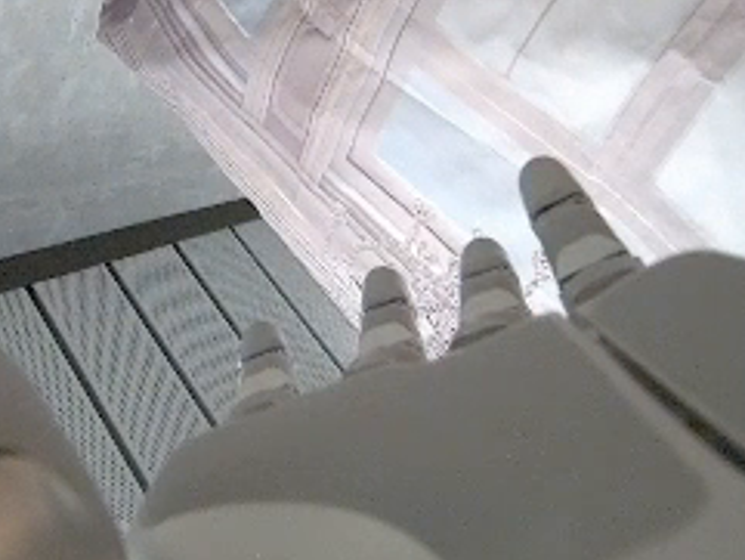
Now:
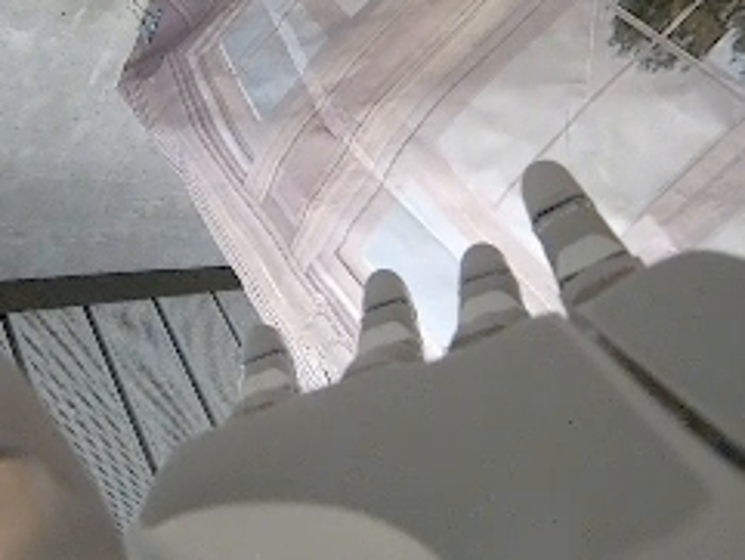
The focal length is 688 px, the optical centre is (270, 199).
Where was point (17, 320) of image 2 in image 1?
[41, 289]
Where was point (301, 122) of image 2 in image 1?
[290, 29]
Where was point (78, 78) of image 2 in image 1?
[57, 34]
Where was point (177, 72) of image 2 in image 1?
[155, 6]
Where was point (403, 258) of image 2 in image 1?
[416, 151]
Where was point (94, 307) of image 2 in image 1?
[116, 263]
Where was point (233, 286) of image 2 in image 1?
[250, 216]
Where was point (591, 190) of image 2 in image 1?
[607, 35]
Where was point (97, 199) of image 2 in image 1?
[99, 155]
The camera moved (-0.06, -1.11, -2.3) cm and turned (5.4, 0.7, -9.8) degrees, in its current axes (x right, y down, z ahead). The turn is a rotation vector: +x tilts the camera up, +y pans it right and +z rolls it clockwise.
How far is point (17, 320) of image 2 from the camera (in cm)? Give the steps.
In image 1: (41, 289)
Lens distortion: small, but non-square pixels can throw off triangulation
Estimated depth ~ 147.8 cm
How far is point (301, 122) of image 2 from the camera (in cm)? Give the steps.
In image 1: (290, 29)
Lens distortion: small, but non-square pixels can throw off triangulation
Estimated depth ~ 70.6 cm
